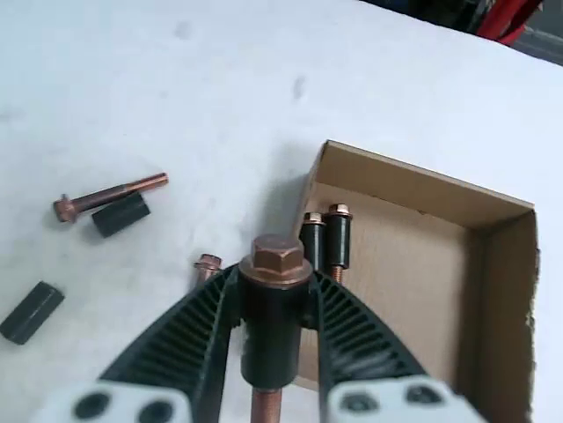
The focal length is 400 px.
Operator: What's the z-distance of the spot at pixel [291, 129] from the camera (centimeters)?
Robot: 32.8 cm
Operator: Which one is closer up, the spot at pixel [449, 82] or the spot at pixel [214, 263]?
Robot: the spot at pixel [214, 263]
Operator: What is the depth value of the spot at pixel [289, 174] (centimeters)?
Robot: 31.2 cm
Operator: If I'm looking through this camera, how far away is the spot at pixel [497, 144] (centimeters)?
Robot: 35.9 cm
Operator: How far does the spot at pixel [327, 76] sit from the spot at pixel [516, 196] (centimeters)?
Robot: 19.4 cm
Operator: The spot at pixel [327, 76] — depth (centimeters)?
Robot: 35.6 cm
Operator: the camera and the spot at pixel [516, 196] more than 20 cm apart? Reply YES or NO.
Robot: YES
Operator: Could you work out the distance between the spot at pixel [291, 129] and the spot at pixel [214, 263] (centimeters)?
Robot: 13.3 cm
